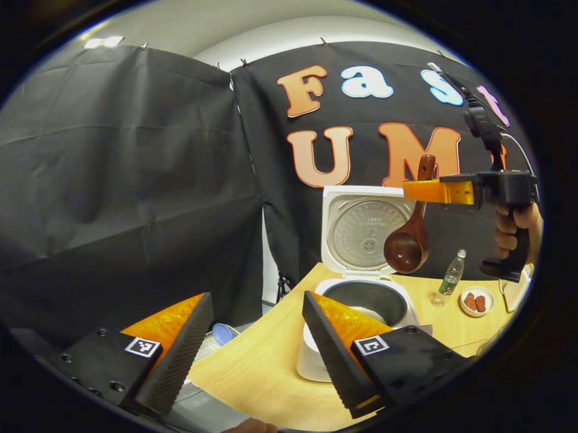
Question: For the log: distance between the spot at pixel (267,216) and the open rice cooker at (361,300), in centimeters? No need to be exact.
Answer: 76 cm

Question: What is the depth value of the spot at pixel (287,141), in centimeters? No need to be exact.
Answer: 92 cm

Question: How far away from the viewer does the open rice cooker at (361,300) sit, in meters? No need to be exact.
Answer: 0.45 m

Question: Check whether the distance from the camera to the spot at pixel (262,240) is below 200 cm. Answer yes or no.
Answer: Yes

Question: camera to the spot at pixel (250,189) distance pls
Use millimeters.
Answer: 986 mm

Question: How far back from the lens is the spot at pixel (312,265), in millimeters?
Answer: 1048 mm

